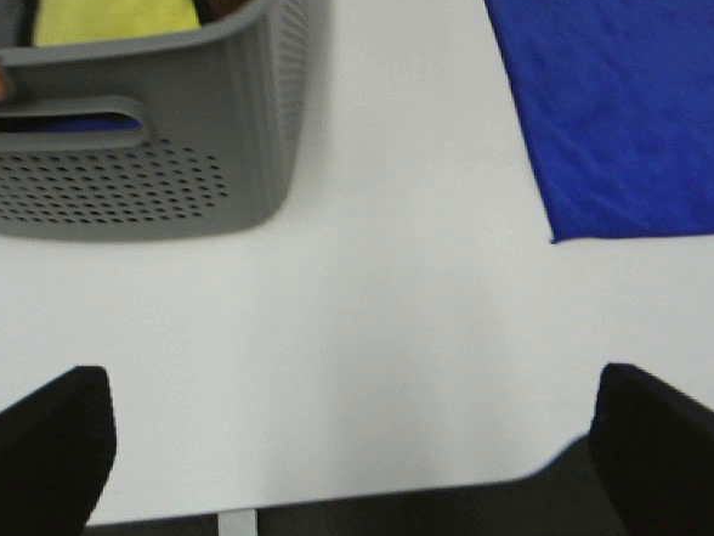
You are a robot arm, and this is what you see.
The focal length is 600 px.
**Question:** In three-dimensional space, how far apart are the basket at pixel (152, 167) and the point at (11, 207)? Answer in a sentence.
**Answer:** The basket at pixel (152, 167) and the point at (11, 207) sit about 112 mm from each other.

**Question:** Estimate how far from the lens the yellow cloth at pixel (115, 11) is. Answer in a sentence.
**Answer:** The range from the camera to the yellow cloth at pixel (115, 11) is 400 mm.

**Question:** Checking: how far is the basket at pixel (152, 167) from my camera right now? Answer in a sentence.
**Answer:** From the lens, the basket at pixel (152, 167) is about 342 mm away.

